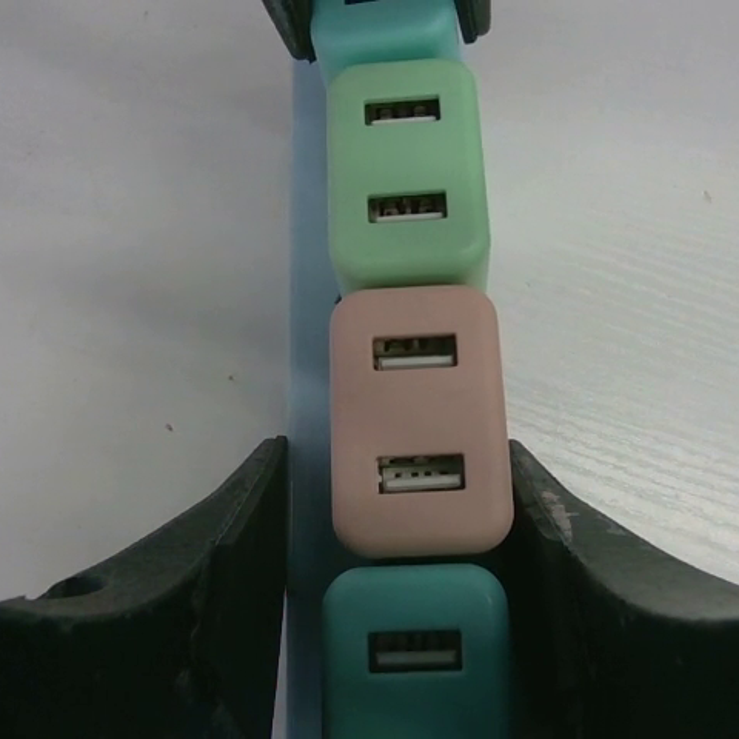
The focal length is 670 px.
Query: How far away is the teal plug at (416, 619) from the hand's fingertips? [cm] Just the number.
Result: 6.1
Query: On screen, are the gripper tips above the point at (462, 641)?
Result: yes
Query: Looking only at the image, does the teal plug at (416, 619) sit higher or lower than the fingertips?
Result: lower
